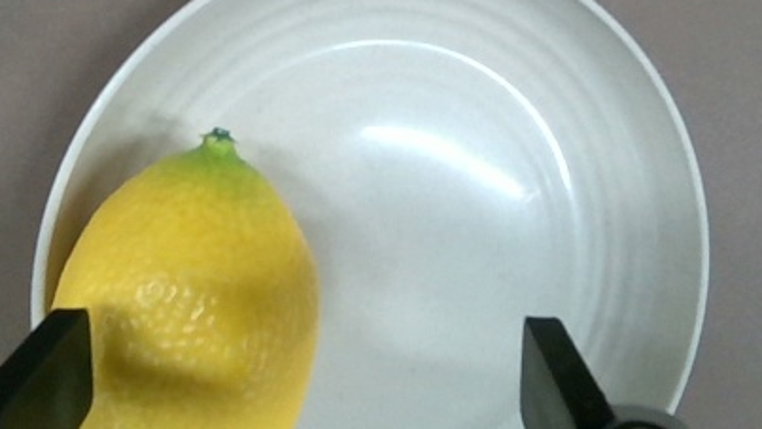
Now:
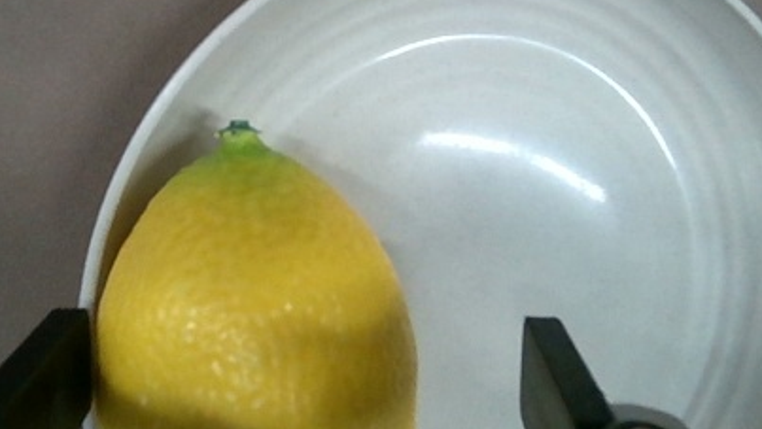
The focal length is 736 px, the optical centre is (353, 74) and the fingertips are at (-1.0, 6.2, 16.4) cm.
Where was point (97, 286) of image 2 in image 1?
[51, 260]
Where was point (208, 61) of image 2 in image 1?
[144, 64]
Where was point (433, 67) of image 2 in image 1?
[345, 68]
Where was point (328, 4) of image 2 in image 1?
[246, 15]
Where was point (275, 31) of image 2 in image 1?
[201, 37]
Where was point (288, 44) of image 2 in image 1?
[213, 49]
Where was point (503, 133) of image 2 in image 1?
[407, 126]
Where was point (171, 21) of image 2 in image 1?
[113, 30]
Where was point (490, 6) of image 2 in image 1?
[390, 16]
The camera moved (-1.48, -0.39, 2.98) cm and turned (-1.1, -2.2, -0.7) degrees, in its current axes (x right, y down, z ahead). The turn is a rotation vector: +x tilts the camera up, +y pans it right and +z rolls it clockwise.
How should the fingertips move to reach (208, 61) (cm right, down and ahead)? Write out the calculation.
Match in image 1: (144, 64)
Lens distortion: small
Without the rotation = (144, 64) rotated by (1.1, 2.2, 0.7) degrees = (174, 48)
Parallax in x = 174 − 208 = -34 px
Pixels from centre = 174 − 353 = -179 px
Depth = (focal length × move right − pixels from centre × move ahead) ÷ parallax = (736 × (-1.48) − (-179) × 2.98) ÷ (-34) = (-1089.28 − (-533.42)) ÷ (-34) = -555.86 ÷ (-34) = 16.3 cm
Right of the camera = (x − centre x) × depth ÷ focal length = (208 − 353) × 16.3 ÷ 736 = -3.2 cm
Down from the camera = (y − centre y) × depth ÷ focal length = (61 − 74) × 16.3 ÷ 736 = -0.3 cm
From the fingertips = (right, down, depth) − fingertips = (-3.2, -0.3, 16.3) − (-1.0, 6.2, 16.4) = (-2.2, -6.5, -0.1) cm
Between the fingers? no
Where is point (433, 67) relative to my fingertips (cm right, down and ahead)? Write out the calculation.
Match in image 1: (345, 68)
Lens distortion: small
Without the rotation = (345, 68) rotated by (1.1, 2.2, 0.7) degrees = (373, 54)
Parallax in x = 373 − 433 = -60 px
Pixels from centre = 373 − 353 = 20 px
Depth = (focal length × move right − pixels from centre × move ahead) ÷ parallax = (736 × (-1.48) − 20 × 2.98) ÷ (-60) = (-1089.28 − 59.6) ÷ (-60) = -1148.88 ÷ (-60) = 19.1 cm
Right of the camera = (x − centre x) × depth ÷ focal length = (433 − 353) × 19.1 ÷ 736 = 2.1 cm
Down from the camera = (y − centre y) × depth ÷ focal length = (67 − 74) × 19.1 ÷ 736 = -0.2 cm
From the fingertips = (right, down, depth) − fingertips = (2.1, -0.2, 19.1) − (-1.0, 6.2, 16.4) = (3.1, -6.4, 2.7) cm
Between the fingers? no
